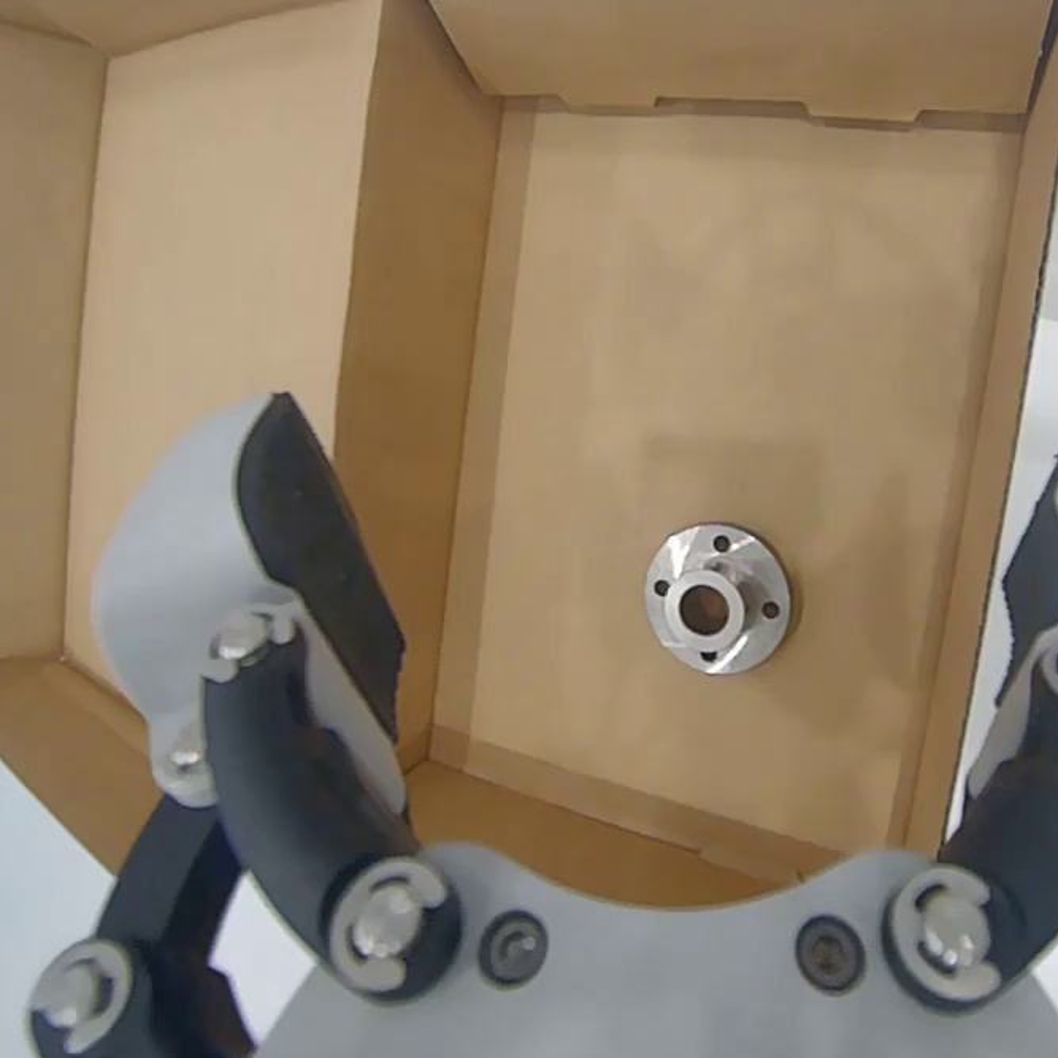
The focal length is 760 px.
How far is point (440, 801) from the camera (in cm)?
28.4
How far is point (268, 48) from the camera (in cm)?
27.6
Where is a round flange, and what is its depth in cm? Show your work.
Position in the image: (720, 608)
Endpoints: (699, 524), (736, 672)
Span in the image = √((736 - 699)² + (672 - 524)²) = 153 px
Physical span ≈ 5.5 cm
Depth = focal length · physical span / span in the image = 760 · 5.5 / 153 = 27.3 cm
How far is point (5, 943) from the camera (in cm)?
113.4
